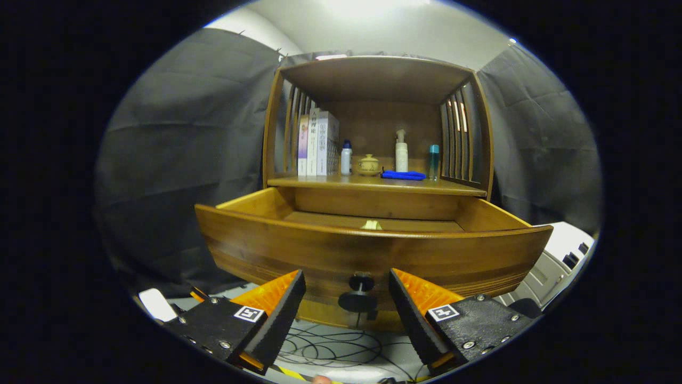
- estimated depth of the spot at (x=311, y=232) (centimetres): 16
- the tabletop at pixel (x=373, y=185) distance from viewpoint (centimetres): 37
- sensor-to-spot at (x=342, y=125) distance (centimetres): 68
- depth order the spot at (x=425, y=130) vs the spot at (x=424, y=96) - farther: spot at (x=425, y=130)
- the spot at (x=248, y=191) camera distance (centimetres): 90
